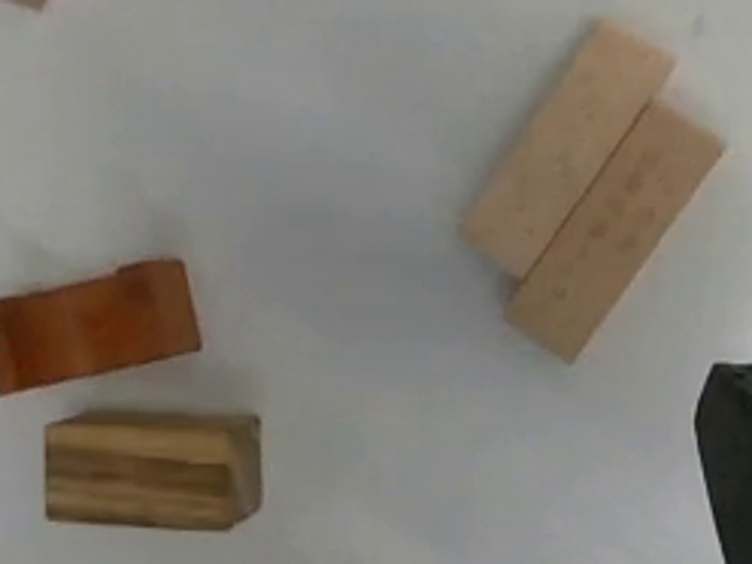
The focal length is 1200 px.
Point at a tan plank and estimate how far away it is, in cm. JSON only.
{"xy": [614, 77], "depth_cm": 33.4}
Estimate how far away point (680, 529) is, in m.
0.34
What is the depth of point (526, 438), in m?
0.35
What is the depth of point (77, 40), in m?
0.39
